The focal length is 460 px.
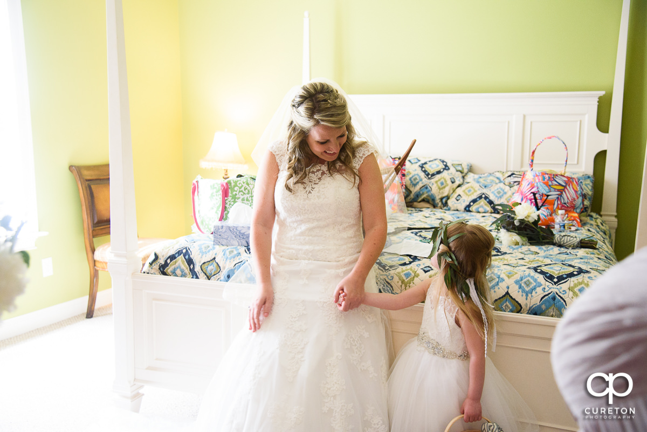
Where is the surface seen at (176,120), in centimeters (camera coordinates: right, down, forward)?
(-135, -88, 423)

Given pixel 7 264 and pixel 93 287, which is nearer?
pixel 7 264

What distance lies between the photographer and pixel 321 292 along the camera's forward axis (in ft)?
4.89

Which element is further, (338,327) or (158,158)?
(158,158)

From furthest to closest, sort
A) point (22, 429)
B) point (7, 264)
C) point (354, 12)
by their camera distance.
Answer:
point (354, 12), point (22, 429), point (7, 264)

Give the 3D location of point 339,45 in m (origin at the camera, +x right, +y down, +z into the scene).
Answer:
(0.13, -1.39, 3.76)

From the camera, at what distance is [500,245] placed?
6.81 ft

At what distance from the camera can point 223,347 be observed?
6.06 ft

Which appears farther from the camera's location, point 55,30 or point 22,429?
point 55,30

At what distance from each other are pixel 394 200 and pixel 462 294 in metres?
1.10

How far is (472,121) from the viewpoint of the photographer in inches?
135

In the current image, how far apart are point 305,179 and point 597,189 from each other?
101 inches

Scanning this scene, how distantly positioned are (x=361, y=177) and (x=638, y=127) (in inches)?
99.1

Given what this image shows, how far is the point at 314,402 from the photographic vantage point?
1.34m

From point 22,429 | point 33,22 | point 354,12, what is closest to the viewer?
point 22,429

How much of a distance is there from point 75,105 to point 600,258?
3.33 metres

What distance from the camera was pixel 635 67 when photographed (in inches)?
121

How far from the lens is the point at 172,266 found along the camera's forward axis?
1934mm

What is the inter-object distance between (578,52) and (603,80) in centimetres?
25

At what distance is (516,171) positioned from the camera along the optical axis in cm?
316

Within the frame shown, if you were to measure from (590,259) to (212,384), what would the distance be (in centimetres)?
148

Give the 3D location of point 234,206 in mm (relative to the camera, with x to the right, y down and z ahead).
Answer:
(-396, -41, 2055)

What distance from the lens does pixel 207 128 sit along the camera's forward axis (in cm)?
425
